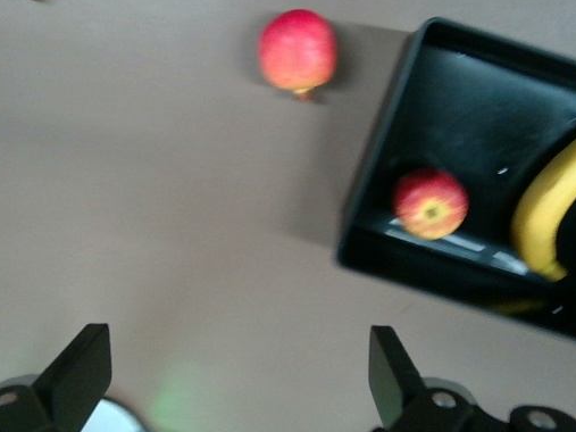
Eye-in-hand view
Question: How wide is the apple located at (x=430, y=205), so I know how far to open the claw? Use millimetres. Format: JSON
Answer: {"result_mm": 74}

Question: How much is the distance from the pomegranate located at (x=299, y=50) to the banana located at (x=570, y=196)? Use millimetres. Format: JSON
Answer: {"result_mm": 313}

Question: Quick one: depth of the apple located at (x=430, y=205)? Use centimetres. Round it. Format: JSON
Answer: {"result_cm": 44}

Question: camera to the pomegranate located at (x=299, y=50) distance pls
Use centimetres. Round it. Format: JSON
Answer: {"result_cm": 40}

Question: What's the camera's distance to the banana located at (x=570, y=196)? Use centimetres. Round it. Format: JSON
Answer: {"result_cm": 44}

